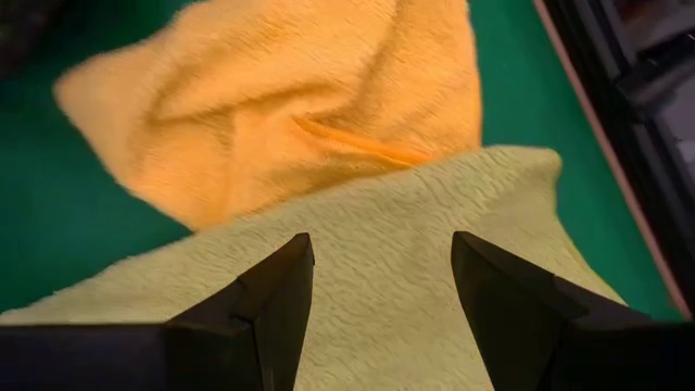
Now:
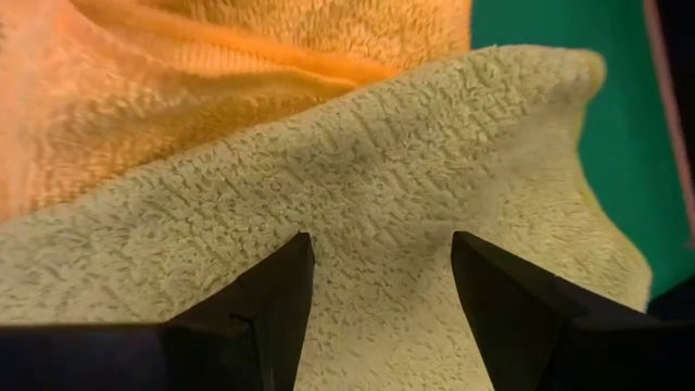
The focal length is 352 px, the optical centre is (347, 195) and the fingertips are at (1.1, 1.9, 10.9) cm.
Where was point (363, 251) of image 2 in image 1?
[423, 265]
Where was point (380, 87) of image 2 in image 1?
[427, 166]
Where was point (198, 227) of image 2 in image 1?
[320, 236]
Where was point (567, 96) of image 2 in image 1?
[542, 174]
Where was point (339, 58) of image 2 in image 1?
[402, 150]
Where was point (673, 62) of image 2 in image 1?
[619, 158]
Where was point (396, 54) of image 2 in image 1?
[435, 150]
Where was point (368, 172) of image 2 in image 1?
[428, 211]
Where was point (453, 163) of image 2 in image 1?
[480, 210]
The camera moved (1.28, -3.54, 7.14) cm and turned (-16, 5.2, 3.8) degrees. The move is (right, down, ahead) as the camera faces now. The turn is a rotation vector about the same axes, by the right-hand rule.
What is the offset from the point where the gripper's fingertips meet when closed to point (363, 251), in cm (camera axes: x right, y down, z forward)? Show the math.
Match in image 1: (423, 265)
Lens distortion: small
Without the rotation = (423, 265) rotated by (16, -5.2, -3.8) degrees = (390, 161)
Shift in y = 161 - 251 = -90 px
Pixels from centre = 161 - 195 = -34 px
Depth = (focal length · move down - pixels from centre · move ahead) / shift = (352 · (-3.54) - (-34) · 7.14) / (-90) = (-1246.08 - (-242.76)) / (-90) = -1003.32 / (-90) = 11.1 cm
Right of the camera = (x - centre x) · depth / focal length = (363 - 347) · 11.1 / 352 = 0.5 cm
Down from the camera = (y - centre y) · depth / focal length = (251 - 195) · 11.1 / 352 = 1.8 cm
Offset = (right, down, depth) - fingertips = (0.5, 1.8, 11.1) - (1.1, 1.9, 10.9) = (-0.6, -0.1, 0.2) cm
Between the fingers? yes
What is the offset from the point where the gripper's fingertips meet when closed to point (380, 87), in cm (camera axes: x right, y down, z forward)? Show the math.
Match in image 1: (427, 166)
Lens distortion: small
Without the rotation = (427, 166) rotated by (16, -5.2, -3.8) degrees = (392, 59)
Shift in y = 59 - 87 = -28 px
Pixels from centre = 59 - 195 = -136 px
Depth = (focal length · move down - pixels from centre · move ahead) / shift = (352 · (-3.54) - (-136) · 7.14) / (-28) = (-1246.08 - (-971.04)) / (-28) = -275.04 / (-28) = 9.8 cm
Right of the camera = (x - centre x) · depth / focal length = (380 - 347) · 9.8 / 352 = 0.9 cm
Down from the camera = (y - centre y) · depth / focal length = (87 - 195) · 9.8 / 352 = -3.0 cm
Offset = (right, down, depth) - fingertips = (0.9, -3.0, 9.8) - (1.1, 1.9, 10.9) = (-0.2, -4.9, -1.1) cm
Between the fingers? no
